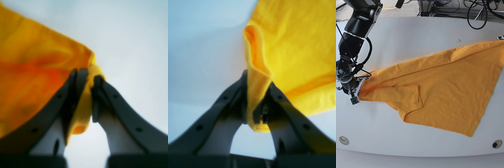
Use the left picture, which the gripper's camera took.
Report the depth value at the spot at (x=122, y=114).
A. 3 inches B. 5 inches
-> A. 3 inches
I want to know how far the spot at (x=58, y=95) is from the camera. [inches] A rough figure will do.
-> 3 inches
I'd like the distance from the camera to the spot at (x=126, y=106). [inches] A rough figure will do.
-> 3 inches
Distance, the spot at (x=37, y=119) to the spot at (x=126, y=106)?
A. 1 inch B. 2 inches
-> B. 2 inches
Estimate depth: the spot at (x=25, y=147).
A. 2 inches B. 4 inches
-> A. 2 inches
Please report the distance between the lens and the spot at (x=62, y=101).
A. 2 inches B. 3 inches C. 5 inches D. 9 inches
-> B. 3 inches
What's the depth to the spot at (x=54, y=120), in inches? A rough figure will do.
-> 3 inches
